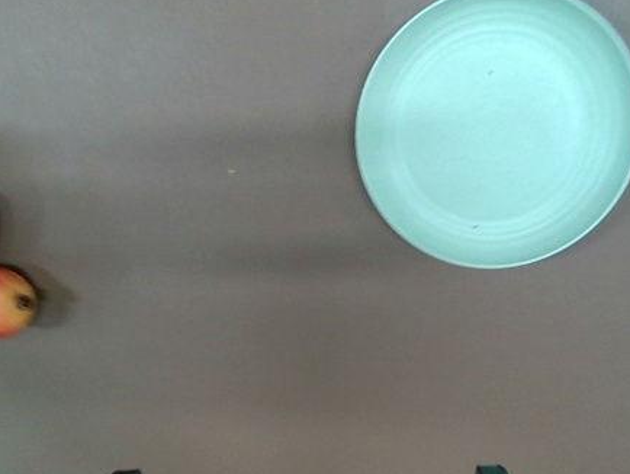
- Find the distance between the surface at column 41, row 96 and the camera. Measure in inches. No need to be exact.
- Approximately 23 in.
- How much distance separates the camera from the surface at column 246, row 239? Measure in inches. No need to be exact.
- Approximately 22 in.
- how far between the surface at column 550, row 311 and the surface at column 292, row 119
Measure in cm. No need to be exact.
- Approximately 29 cm.
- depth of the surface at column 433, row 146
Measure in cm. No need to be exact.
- Approximately 48 cm.
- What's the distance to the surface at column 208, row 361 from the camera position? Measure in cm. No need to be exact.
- Approximately 61 cm.
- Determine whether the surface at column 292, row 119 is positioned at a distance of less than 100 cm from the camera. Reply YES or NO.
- YES.
